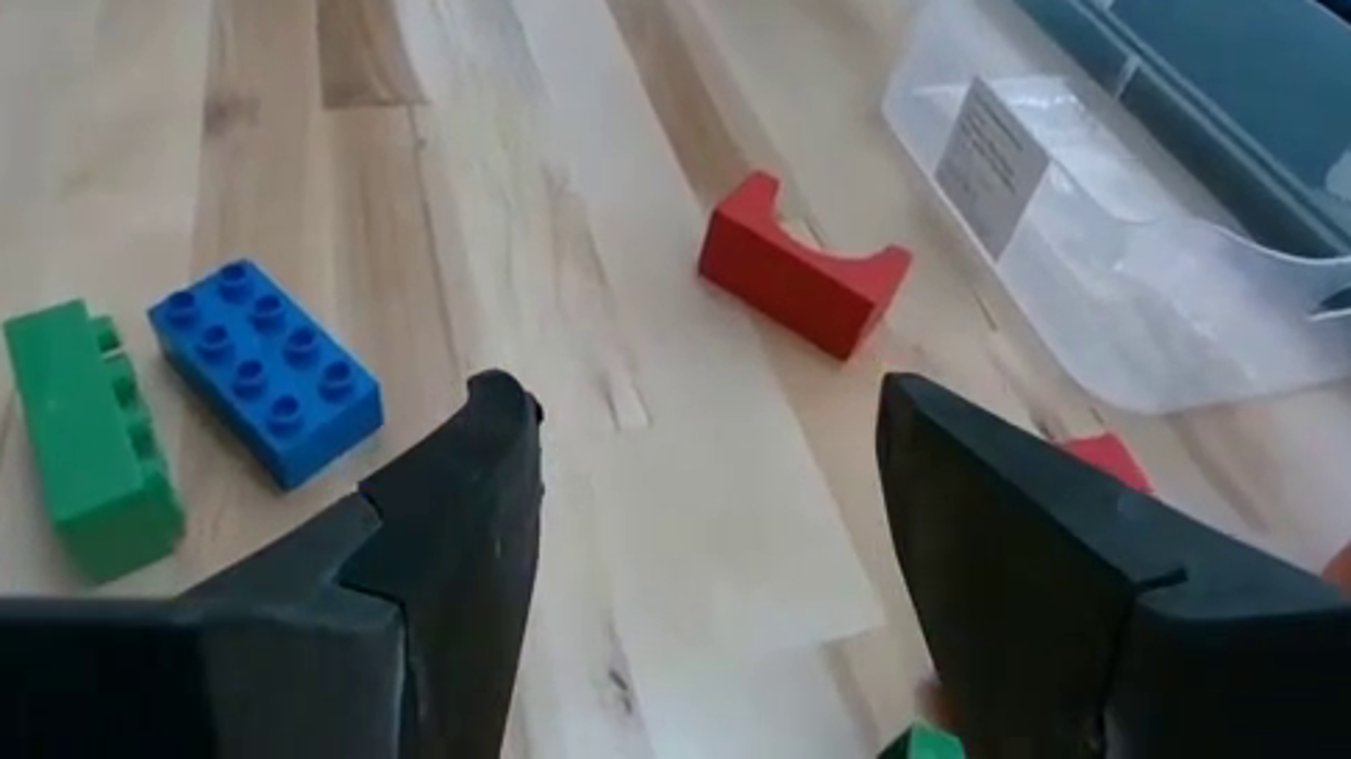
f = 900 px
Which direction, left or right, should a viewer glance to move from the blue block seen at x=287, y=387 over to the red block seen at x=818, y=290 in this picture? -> right
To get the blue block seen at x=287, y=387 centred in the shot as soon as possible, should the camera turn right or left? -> left
